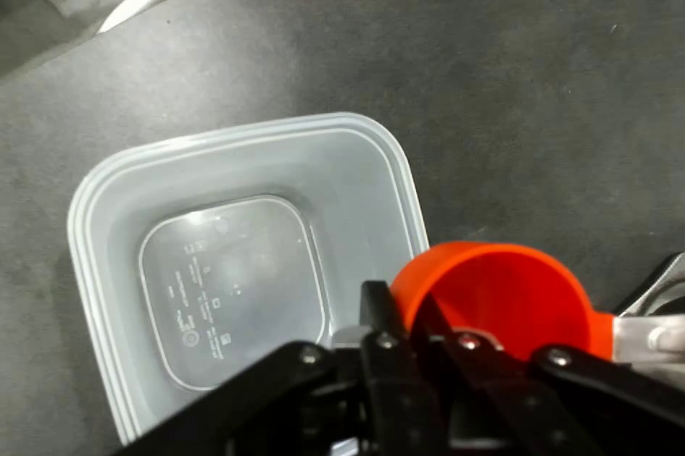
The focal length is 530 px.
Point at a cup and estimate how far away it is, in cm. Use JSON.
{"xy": [508, 293], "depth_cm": 18.4}
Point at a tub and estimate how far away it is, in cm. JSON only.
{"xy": [367, 182], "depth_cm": 29.7}
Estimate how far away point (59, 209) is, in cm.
30.6
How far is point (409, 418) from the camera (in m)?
0.092
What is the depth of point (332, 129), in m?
0.271
